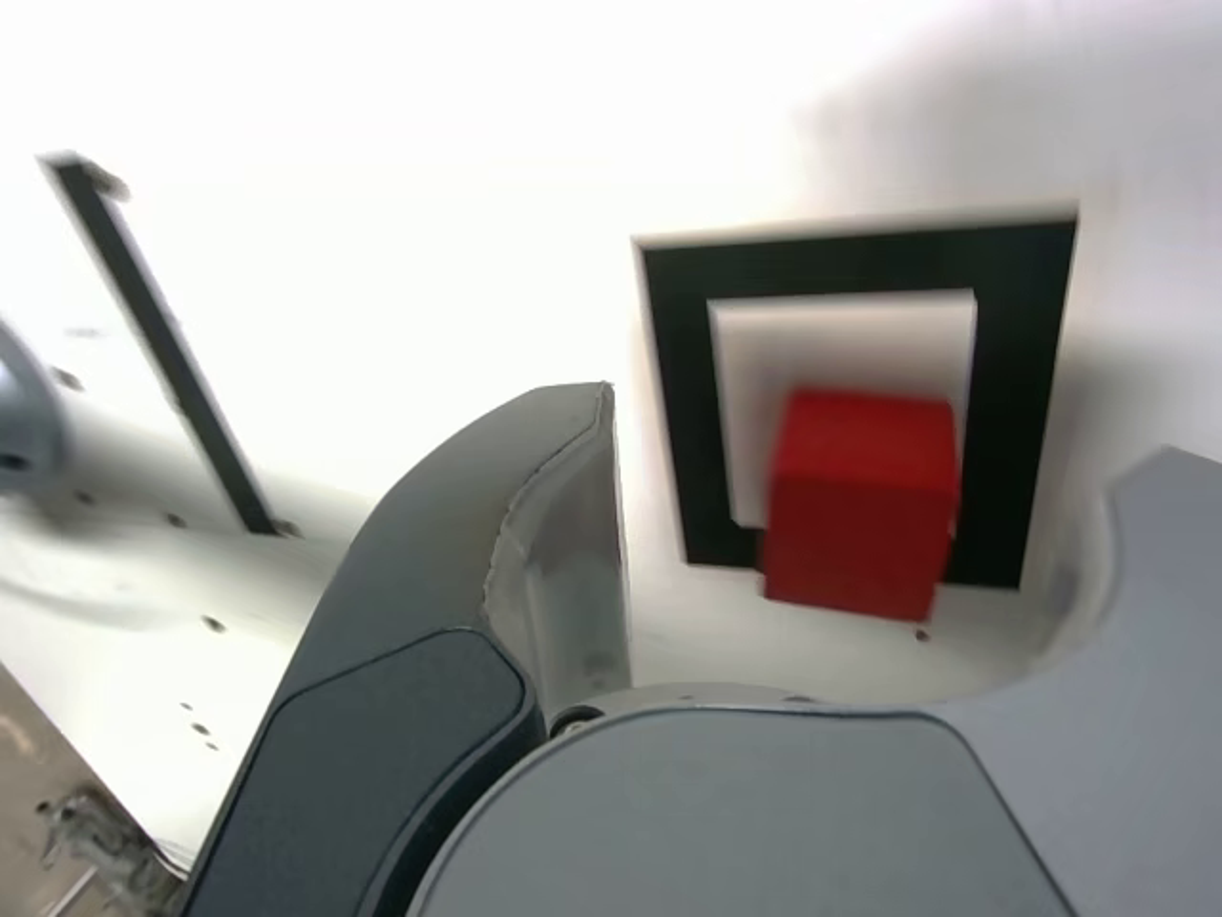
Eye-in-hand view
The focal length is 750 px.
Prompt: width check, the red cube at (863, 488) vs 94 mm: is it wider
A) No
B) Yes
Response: A

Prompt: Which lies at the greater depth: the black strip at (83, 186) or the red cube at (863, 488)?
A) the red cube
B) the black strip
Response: B

